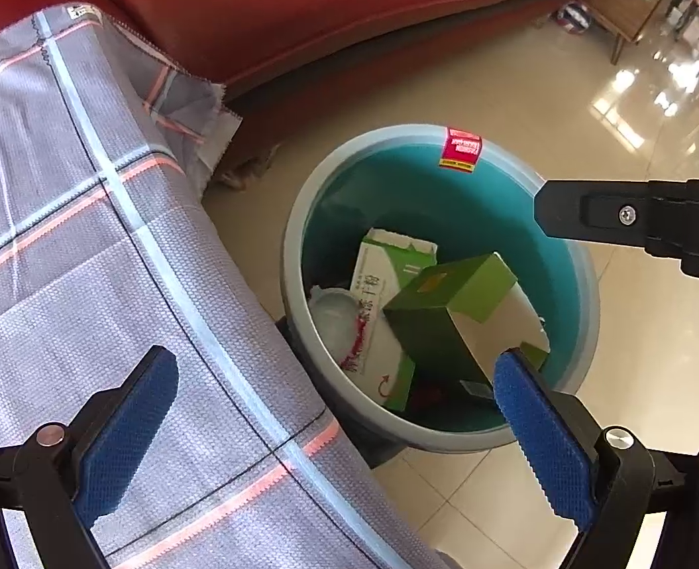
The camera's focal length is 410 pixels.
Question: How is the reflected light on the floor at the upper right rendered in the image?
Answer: As bright, overexposed highlights

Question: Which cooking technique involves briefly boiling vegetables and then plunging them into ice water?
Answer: Blanching

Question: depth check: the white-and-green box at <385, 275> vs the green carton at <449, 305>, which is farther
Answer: The white-and-green box is the more distant one.

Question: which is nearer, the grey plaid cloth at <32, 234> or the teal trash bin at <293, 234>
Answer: That would be the grey plaid cloth.

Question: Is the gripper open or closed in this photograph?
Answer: The gripper is open.

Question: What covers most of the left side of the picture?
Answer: A plaid cloth

